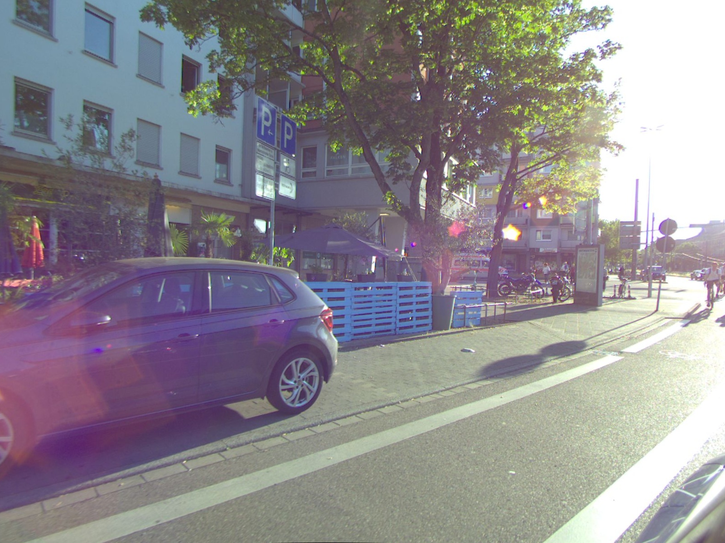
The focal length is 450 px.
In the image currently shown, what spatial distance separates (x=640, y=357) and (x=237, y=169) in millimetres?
16805

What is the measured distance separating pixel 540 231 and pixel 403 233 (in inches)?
2124

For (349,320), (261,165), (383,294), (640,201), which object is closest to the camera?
(261,165)

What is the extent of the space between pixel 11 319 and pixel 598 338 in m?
10.4

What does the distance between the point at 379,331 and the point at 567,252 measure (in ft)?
195

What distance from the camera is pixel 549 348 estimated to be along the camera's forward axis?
8645mm

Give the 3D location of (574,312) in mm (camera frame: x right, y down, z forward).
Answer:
(6608, 1226, 14654)

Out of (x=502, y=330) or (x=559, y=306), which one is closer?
(x=502, y=330)

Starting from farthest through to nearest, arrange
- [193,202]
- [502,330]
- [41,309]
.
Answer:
[193,202] > [502,330] > [41,309]

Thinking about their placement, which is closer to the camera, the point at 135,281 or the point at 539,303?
the point at 135,281

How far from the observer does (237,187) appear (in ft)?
65.6

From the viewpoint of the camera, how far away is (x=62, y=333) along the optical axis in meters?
2.97

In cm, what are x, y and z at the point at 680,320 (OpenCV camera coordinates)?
(926, 137, 1391)

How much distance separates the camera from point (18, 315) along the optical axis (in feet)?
10.5

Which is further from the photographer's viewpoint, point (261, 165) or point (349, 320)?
point (349, 320)

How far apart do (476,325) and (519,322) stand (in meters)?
1.79

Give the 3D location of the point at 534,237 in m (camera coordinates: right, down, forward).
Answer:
(22.03, -4.25, 59.66)

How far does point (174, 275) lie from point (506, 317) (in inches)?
399

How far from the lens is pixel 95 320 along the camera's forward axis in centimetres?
310

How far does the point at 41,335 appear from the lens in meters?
2.92

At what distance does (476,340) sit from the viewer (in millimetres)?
8846

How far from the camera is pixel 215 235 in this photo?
13.5m

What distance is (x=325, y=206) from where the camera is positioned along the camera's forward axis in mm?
23734
